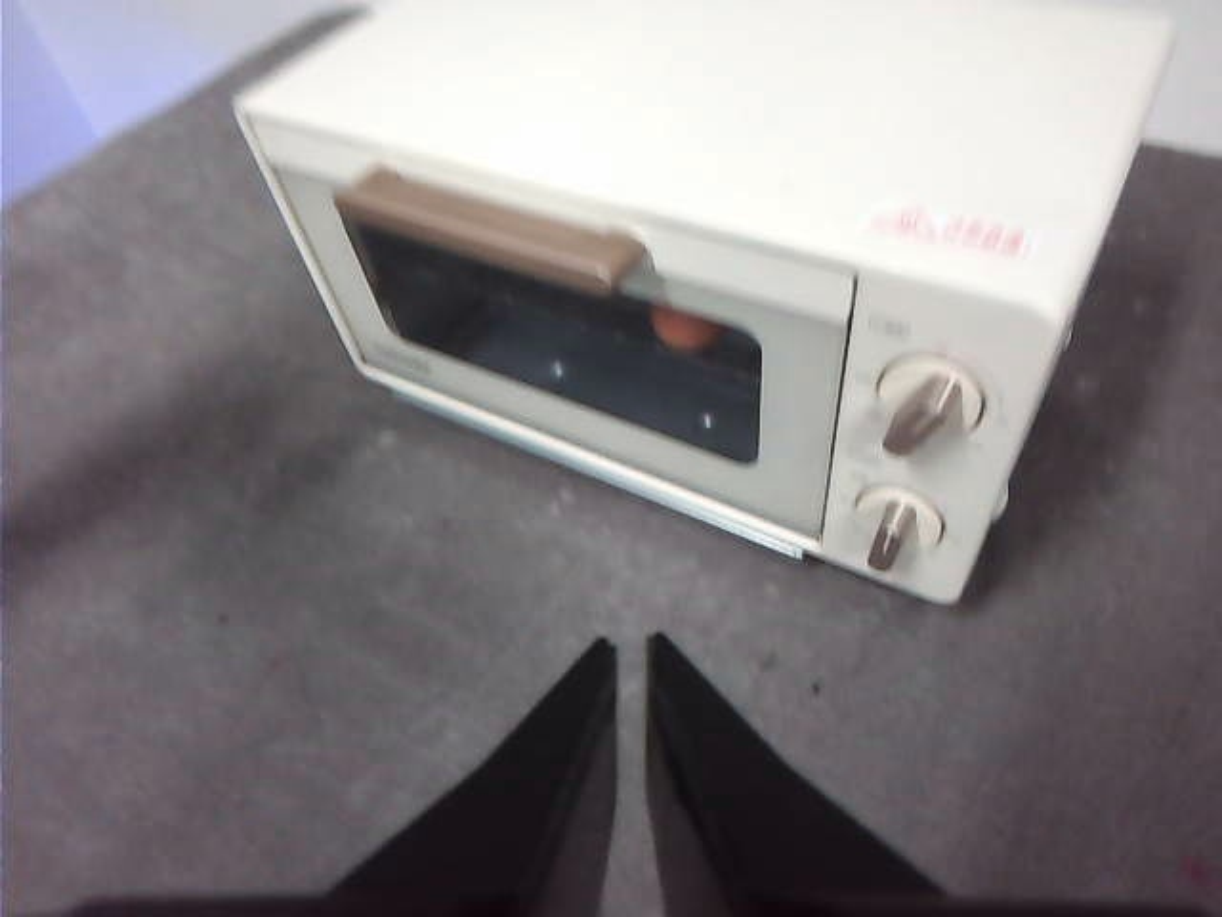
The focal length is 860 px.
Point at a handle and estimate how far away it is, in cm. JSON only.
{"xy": [527, 243], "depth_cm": 32.4}
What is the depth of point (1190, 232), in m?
0.582
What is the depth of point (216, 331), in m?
0.611
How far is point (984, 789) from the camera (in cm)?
36.6
